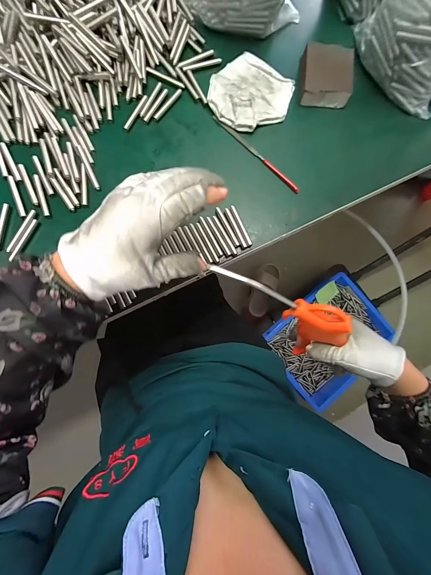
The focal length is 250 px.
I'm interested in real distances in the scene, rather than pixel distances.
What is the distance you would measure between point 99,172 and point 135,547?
14.50 inches

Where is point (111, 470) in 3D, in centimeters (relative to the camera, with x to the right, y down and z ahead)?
(-9.5, 16.8, 22.8)

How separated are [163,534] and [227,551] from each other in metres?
0.044

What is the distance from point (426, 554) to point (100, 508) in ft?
0.758

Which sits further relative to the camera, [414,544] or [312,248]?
[312,248]

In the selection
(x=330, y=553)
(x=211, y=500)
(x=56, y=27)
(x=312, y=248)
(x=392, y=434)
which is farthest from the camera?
(x=312, y=248)

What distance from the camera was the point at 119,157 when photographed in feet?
1.100

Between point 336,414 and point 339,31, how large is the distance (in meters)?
1.213

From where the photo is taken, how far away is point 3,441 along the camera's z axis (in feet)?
0.648

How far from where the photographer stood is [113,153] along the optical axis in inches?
13.22

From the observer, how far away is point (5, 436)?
20.1 cm

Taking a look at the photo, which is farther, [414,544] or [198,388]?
[198,388]

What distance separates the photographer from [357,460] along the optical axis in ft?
0.729

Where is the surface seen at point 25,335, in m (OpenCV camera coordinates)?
(-0.139, 0.035, 0.185)

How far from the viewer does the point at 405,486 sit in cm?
20.3

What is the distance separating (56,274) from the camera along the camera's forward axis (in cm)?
19.0

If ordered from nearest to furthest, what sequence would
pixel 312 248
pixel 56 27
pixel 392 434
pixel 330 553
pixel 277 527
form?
1. pixel 330 553
2. pixel 277 527
3. pixel 392 434
4. pixel 56 27
5. pixel 312 248

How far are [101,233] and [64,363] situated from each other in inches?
4.72

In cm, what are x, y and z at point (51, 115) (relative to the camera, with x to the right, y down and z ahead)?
(-21.6, -22.7, 33.5)

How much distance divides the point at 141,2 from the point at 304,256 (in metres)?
0.905

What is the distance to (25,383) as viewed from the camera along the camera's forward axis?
0.650 feet

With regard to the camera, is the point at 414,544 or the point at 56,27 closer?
the point at 414,544

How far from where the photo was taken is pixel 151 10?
0.356 metres
